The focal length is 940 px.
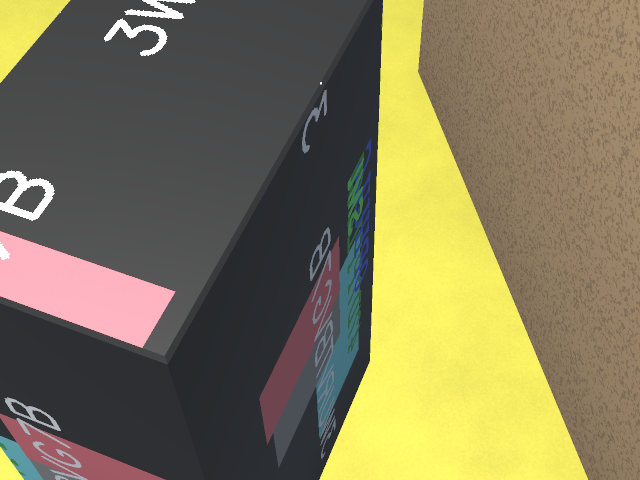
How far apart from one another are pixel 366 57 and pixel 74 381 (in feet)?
0.290

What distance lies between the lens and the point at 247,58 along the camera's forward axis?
0.179m

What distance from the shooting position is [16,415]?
0.637 ft

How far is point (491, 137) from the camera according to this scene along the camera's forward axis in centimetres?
32.4

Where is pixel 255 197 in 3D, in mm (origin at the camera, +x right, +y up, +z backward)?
(-11, 7, -159)

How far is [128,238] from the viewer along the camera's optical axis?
0.508 ft

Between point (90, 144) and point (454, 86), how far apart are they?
0.213 m

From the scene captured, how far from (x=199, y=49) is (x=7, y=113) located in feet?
0.123

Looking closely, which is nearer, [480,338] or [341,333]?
[341,333]

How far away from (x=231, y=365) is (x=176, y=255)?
29 mm

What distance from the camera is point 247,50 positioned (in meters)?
0.181

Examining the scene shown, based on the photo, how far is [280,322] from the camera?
0.196m

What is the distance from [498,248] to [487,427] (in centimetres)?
6.8

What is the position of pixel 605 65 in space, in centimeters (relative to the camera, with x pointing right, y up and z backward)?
(6.9, 4.2, -22.7)

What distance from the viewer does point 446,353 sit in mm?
324

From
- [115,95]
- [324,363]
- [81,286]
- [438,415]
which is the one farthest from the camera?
[438,415]

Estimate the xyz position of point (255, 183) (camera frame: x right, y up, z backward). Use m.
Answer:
(-0.011, 0.010, -0.161)

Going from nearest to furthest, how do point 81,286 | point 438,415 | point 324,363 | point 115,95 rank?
point 81,286 → point 115,95 → point 324,363 → point 438,415

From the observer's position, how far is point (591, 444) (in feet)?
0.942

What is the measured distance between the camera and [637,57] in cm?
21.0

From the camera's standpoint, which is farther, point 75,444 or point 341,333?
point 341,333

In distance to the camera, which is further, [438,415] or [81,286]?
[438,415]
